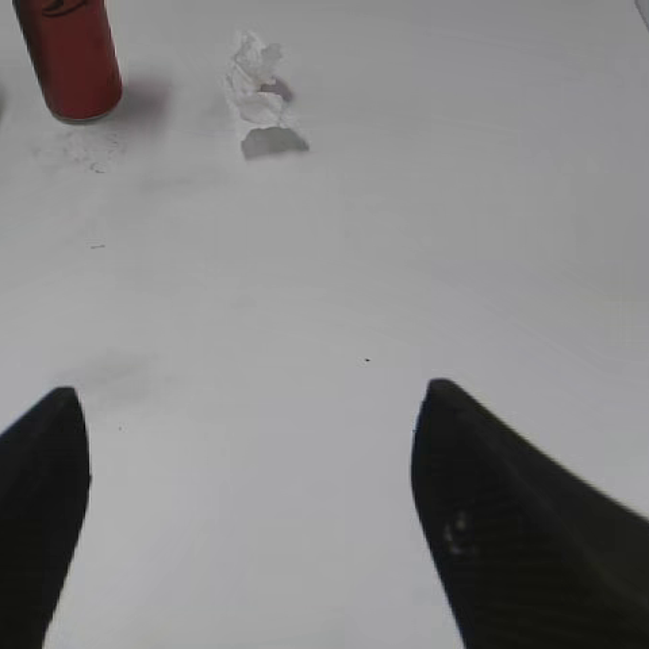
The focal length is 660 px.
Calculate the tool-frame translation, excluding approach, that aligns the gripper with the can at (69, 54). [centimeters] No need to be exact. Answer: It's 10 cm left and 4 cm up in the gripper's frame.
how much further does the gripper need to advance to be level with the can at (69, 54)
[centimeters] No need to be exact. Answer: The can at (69, 54) is 33 cm ahead.
